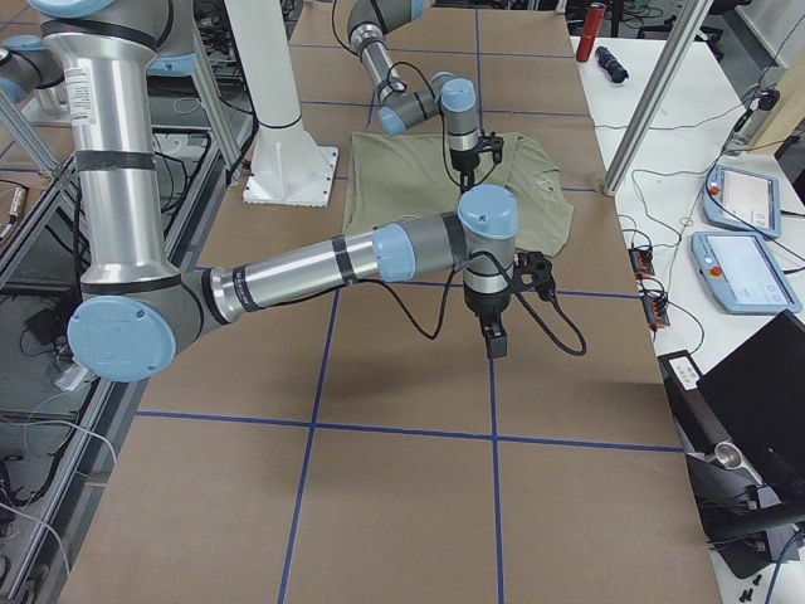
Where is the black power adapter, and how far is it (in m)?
(681, 371), 1.141 m
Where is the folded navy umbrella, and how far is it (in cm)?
(610, 63), 203.8 cm
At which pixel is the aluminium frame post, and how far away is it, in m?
(691, 22), 1.022 m
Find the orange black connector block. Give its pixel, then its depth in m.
(640, 257), 1.380 m
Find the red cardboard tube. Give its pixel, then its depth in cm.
(594, 20), 195.8 cm
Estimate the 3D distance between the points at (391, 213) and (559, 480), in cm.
83.8
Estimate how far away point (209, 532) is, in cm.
90.4
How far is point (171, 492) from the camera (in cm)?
94.5
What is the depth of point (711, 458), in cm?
105.6
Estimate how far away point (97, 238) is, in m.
0.568
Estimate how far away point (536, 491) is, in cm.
94.8
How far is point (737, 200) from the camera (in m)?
1.880
